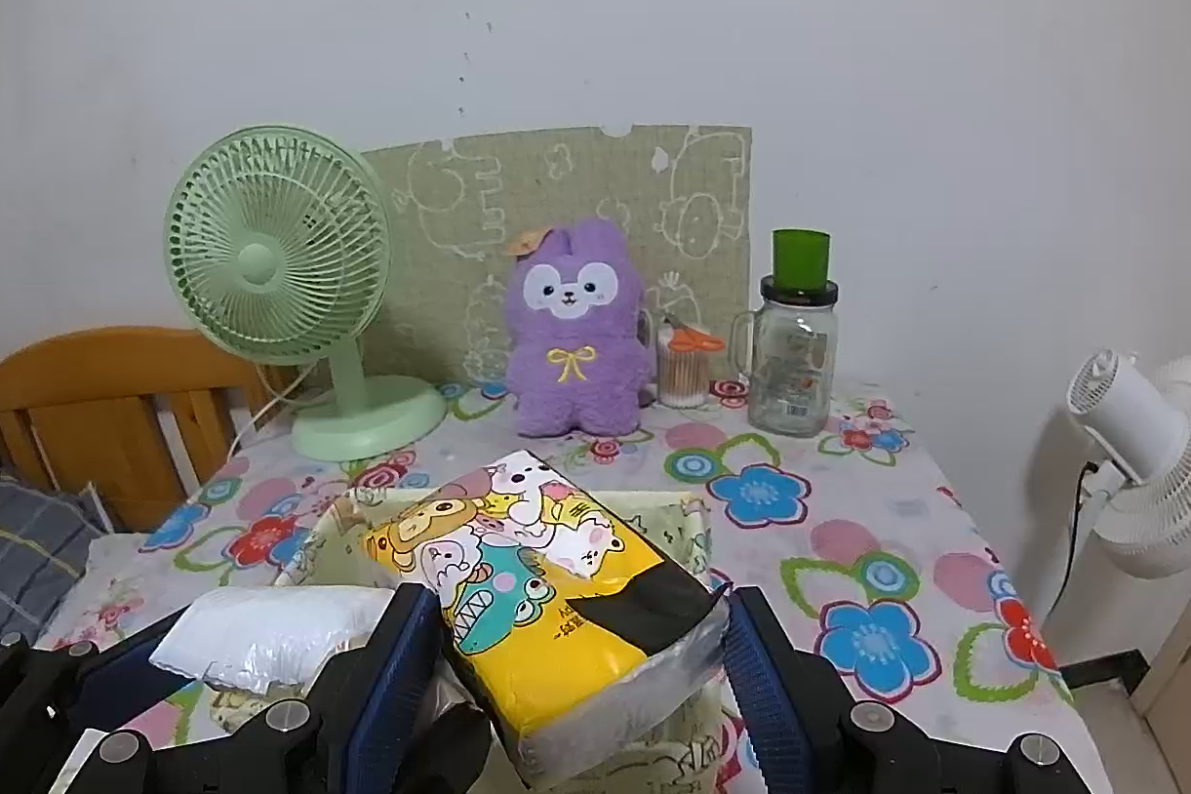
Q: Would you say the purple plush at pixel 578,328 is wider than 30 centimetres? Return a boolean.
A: False
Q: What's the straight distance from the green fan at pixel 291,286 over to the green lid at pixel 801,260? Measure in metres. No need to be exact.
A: 0.42
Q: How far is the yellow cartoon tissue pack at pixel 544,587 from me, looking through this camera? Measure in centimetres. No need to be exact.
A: 11
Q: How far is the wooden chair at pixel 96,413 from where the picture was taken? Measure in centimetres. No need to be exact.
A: 75
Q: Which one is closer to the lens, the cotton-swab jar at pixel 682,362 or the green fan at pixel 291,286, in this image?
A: green fan
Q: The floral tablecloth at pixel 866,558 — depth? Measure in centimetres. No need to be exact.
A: 38
